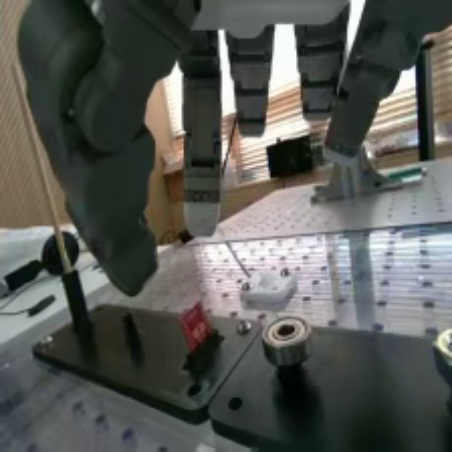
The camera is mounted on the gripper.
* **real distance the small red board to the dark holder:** 1.3 cm.
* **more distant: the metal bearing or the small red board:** The small red board.
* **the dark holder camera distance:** 16.3 cm.
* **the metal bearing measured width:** 2.0 cm.
